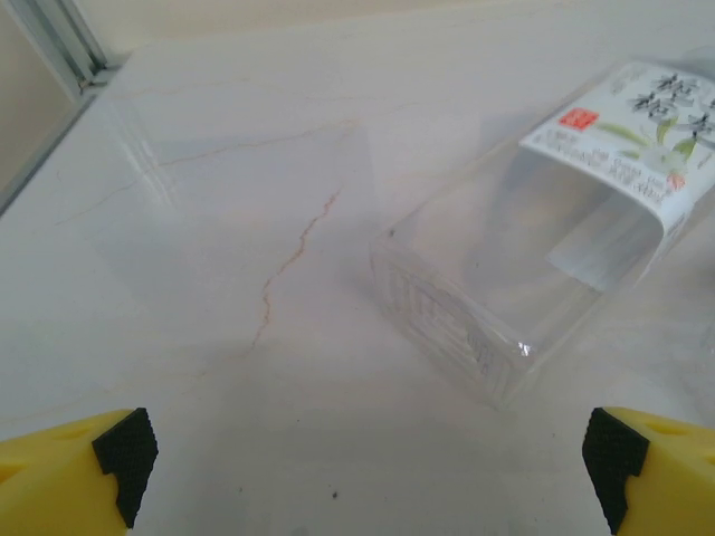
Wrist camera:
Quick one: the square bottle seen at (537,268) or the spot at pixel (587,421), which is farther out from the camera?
square bottle seen at (537,268)
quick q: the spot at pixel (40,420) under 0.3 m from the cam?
Yes.
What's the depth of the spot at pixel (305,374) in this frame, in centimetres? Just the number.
17.0
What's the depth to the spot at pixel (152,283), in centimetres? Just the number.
21.0
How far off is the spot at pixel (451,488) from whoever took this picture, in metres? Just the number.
0.138
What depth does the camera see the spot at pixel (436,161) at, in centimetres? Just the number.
24.0
